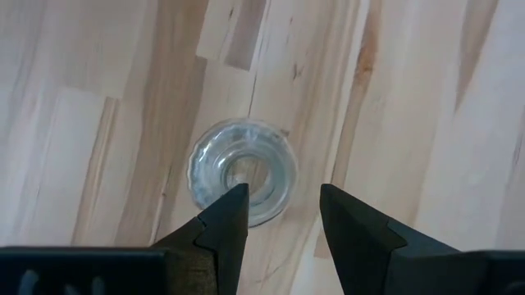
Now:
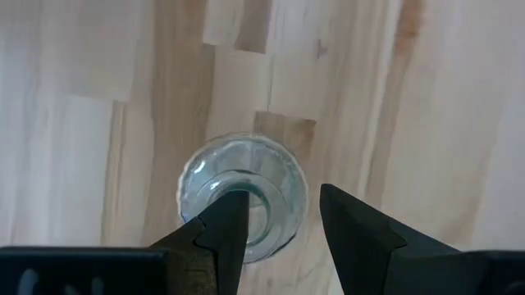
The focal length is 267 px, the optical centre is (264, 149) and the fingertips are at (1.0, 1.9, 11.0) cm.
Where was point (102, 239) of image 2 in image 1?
[76, 233]
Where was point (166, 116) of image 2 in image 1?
[156, 116]
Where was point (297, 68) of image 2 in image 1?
[276, 86]
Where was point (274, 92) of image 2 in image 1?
[254, 103]
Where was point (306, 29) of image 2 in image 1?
[285, 54]
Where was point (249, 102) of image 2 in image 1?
[233, 110]
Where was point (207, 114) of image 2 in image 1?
[195, 118]
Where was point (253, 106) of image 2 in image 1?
[235, 114]
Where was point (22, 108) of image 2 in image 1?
[9, 96]
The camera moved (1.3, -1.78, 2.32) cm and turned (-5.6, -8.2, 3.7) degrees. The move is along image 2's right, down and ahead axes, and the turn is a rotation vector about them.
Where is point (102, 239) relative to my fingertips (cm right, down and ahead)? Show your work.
Match in image 1: (76, 233)
Lens distortion: small
Corrected for the turn = (76, 233) rotated by (5.6, 8.2, -3.7) degrees = (136, 209)
Parallax in x = 136 - 102 = 34 px
Pixels from centre = 136 - 264 = -128 px
Depth = (focal length × move right - pixels from centre × move ahead) / parallax = (267 × 1.3 - (-128) × 2.32) / 34 = (347.1 - (-296.96)) / 34 = 644.06 / 34 = 18.9 cm
Right of the camera ≈ -11.6 cm
Down from the camera ≈ 6.5 cm
Offset = (right, down, depth) - fingertips = (-11.6, 6.5, 18.9) - (1.0, 1.9, 11.0) = (-12.6, 4.6, 7.9) cm
Would closing now pinch that exact spot? no
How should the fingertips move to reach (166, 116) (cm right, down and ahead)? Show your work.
Match in image 1: (156, 116)
Lens distortion: small
Corrected for the turn = (156, 116) rotated by (5.6, 8.2, -3.7) degrees = (194, 97)
Parallax in x = 194 - 166 = 28 px
Pixels from centre = 194 - 264 = -70 px
Depth = (focal length × move right - pixels from centre × move ahead) / parallax = (267 × 1.3 - (-70) × 2.32) / 28 = (347.1 - (-162.4)) / 28 = 509.5 / 28 = 18.2 cm
Right of the camera = (x - centre x) × depth / focal length = (166 - 264) × 18.2 / 267 = -6.7 cm
Down from the camera = (y - centre y) × depth / focal length = (116 - 149) × 18.2 / 267 = -2.2 cm
Offset = (right, down, depth) - fingertips = (-6.7, -2.2, 18.2) - (1.0, 1.9, 11.0) = (-7.7, -4.1, 7.2) cm
Would closing now pinch that exact spot? no
